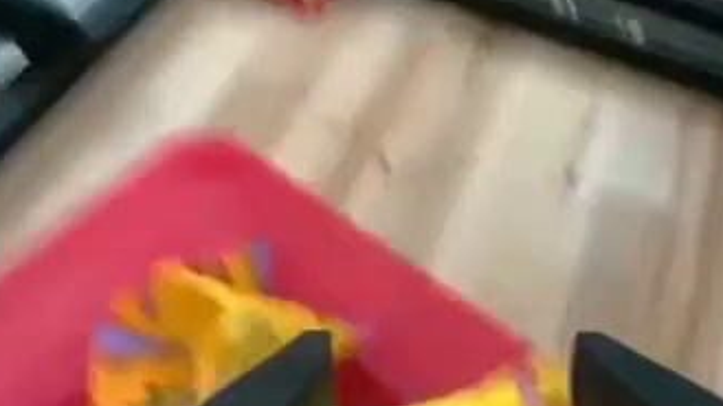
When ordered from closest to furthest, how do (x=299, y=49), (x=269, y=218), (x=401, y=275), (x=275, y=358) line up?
(x=275, y=358)
(x=401, y=275)
(x=269, y=218)
(x=299, y=49)

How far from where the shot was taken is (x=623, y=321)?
0.937 ft

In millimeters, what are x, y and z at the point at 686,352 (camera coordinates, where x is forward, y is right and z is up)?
(278, 132, -60)

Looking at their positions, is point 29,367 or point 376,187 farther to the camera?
point 376,187

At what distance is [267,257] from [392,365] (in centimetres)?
6.0

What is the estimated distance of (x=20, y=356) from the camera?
0.221 meters

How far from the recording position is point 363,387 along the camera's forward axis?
256 mm

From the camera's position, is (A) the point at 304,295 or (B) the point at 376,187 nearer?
(A) the point at 304,295

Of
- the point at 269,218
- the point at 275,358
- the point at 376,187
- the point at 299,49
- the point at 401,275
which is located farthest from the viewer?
the point at 299,49

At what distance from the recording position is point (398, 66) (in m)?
0.371

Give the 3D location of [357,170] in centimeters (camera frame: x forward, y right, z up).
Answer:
(32.6, -0.1, 1.5)

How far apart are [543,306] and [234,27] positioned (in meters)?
0.213

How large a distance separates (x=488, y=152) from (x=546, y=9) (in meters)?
0.104

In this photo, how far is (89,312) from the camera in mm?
241

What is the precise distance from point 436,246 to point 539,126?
0.307 ft

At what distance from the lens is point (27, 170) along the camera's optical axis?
0.311 m

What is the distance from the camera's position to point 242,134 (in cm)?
33.4

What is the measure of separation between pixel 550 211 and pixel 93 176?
20.1 centimetres

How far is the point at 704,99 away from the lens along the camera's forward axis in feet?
1.224

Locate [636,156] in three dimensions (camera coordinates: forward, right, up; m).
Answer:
(0.343, 0.134, 0.022)

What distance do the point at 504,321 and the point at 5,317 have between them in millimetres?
177

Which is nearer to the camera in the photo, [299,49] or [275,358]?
[275,358]

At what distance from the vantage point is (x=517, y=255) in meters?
0.302
